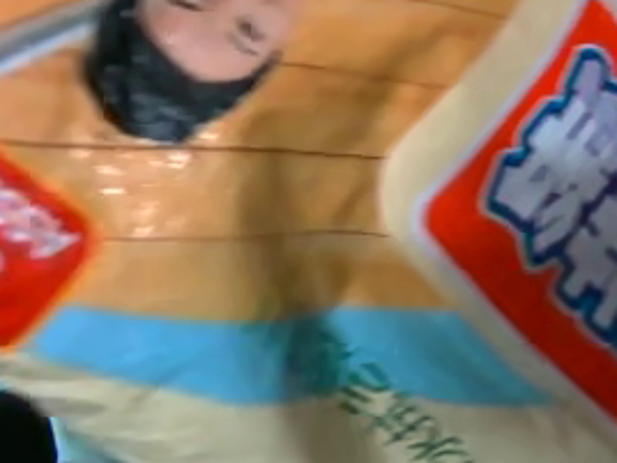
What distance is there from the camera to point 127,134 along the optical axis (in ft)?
0.26

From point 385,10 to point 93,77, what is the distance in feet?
0.11

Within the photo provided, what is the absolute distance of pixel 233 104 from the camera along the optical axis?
8.0 cm

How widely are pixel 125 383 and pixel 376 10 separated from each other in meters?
0.05

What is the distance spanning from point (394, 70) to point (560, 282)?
0.113 feet

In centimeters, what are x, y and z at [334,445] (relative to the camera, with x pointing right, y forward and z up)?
(0.3, 8.9, -2.5)

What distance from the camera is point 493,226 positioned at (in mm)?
90

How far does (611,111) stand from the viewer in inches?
3.74

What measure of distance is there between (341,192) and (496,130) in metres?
0.02

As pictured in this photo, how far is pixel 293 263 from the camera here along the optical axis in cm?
8.4

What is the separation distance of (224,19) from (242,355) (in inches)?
1.42

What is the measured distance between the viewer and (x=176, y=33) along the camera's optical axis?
80 mm

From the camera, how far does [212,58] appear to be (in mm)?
80

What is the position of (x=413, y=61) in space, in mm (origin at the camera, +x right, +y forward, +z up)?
(12, 86, 20)

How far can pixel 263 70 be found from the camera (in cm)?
8.1

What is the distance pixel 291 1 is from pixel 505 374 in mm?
52

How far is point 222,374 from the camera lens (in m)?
0.08

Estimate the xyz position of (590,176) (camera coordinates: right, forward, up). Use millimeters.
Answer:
(37, 94, 7)
